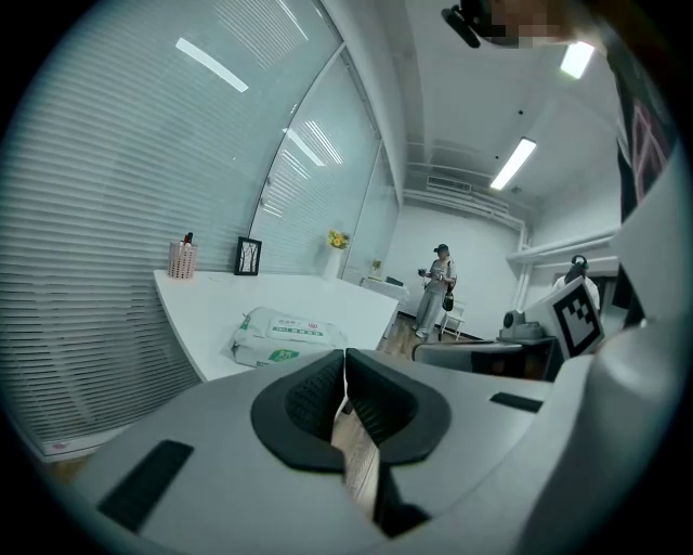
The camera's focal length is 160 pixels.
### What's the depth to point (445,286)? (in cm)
The camera is 245.6 cm from point (445,286).

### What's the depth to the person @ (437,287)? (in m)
Approximately 2.505 m.

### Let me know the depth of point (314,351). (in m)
0.215 m.

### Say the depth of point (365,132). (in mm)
About 1154 mm from the camera.

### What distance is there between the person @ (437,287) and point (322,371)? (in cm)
Roughly 289.7 cm in a straight line.

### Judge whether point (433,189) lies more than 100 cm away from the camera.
yes

